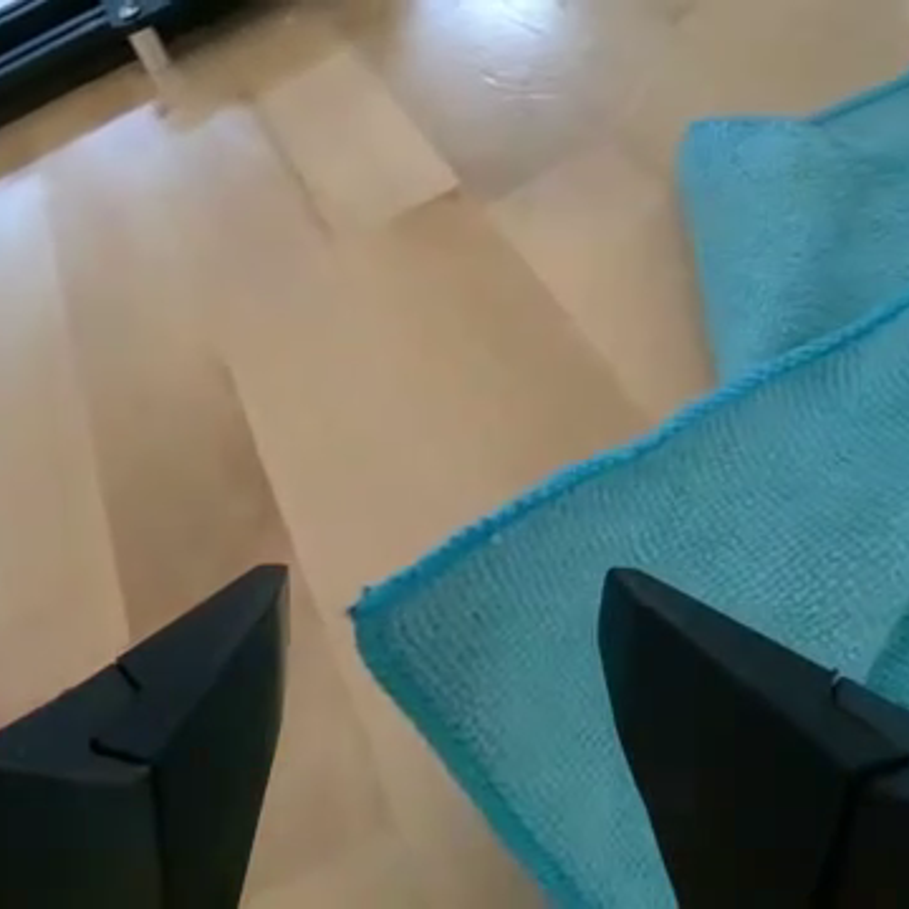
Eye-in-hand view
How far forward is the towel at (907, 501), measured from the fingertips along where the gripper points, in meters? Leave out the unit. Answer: 0.047
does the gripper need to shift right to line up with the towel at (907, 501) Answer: yes
